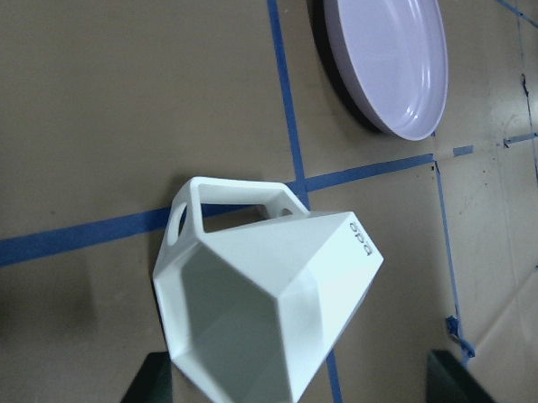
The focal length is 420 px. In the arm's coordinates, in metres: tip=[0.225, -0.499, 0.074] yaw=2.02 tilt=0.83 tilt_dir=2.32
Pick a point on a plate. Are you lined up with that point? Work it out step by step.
Plate: pixel (385, 31)
Where the gripper would land if lowered vertically: (294, 355)
Gap right in the picture ≈ 0.216 m
Gap up in the picture ≈ 0.246 m
Picture right, in the arm's axes = (cos(yaw), sin(yaw)) = (cos(2.02), sin(2.02)) = (-0.434, 0.901)
Picture up, in the arm's axes = (-sin(yaw), cos(yaw)) = (-0.901, -0.434)
Move = gap right * picture right + gap up * picture up = 0.216 * (-0.434, 0.901) + 0.246 * (-0.901, -0.434) = (-0.315, 0.088) m
Goal = tip + move = (0.225, -0.499) + (-0.315, 0.088) = (-0.090, -0.411) m
Distance to move = sqrt((-0.315)^2 + 0.088^2) = 0.327 m
Lined up (within 0.02 m)? 0.327 >= 0.02, so no
